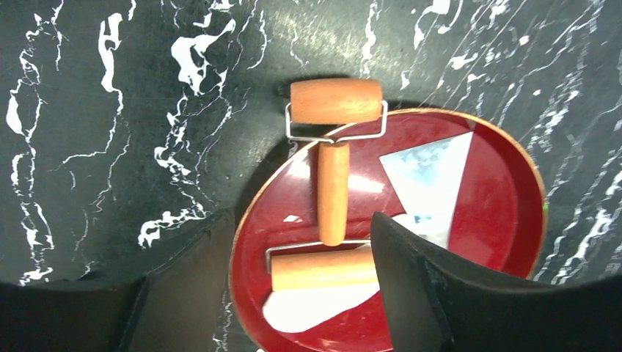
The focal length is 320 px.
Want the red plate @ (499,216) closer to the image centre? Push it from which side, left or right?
Right.
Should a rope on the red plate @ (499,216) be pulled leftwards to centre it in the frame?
Yes.
